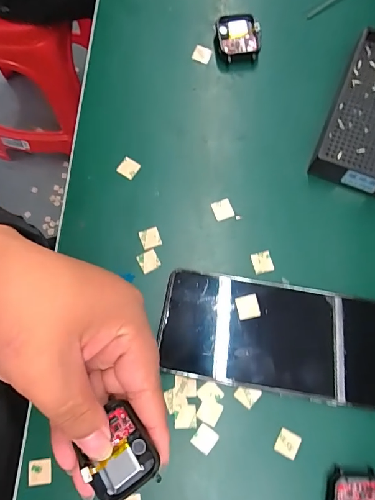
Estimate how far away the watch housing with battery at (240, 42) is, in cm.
33.2
